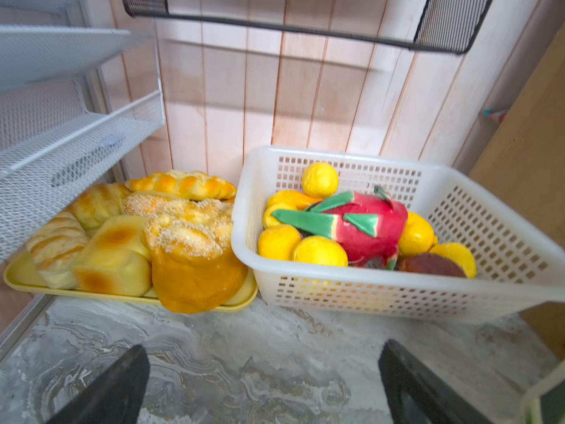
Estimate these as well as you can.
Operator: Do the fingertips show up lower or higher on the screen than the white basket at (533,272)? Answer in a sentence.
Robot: The fingertips are lower in the 2D image.
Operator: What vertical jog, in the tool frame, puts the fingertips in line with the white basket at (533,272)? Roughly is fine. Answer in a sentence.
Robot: The up/down move of the end effector in its own frame that lines it up with the white basket at (533,272) is 80 mm down.
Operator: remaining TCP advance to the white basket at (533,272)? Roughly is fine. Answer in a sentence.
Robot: Along where the gripper points, the separation between its tips and the white basket at (533,272) is 145 mm.
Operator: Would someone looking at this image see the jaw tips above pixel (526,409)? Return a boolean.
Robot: True.
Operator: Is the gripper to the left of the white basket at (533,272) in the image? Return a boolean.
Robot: True
